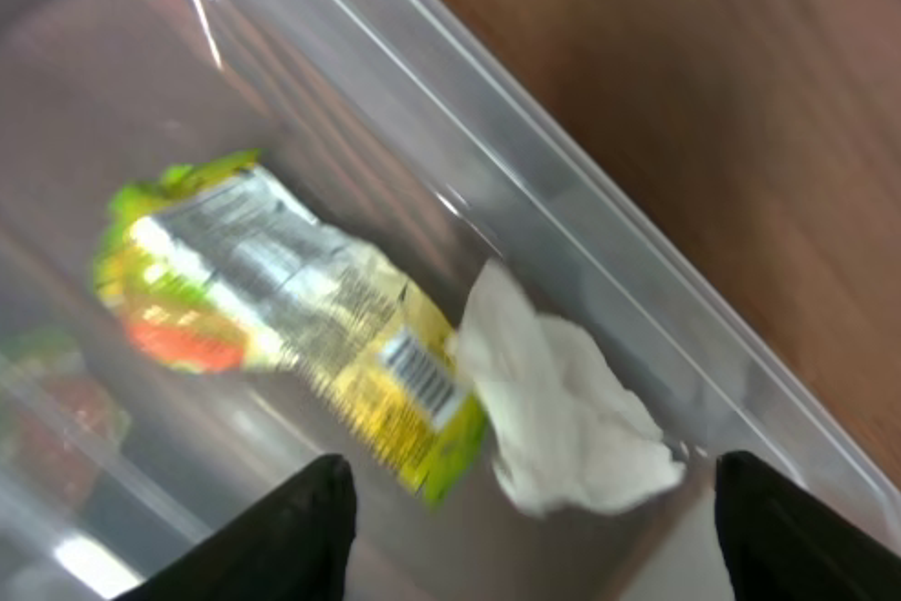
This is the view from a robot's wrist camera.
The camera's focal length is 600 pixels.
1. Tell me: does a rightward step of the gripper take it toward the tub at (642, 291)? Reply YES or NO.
YES
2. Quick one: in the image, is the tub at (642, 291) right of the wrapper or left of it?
right
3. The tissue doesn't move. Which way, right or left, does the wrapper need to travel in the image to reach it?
right
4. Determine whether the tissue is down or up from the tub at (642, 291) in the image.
down
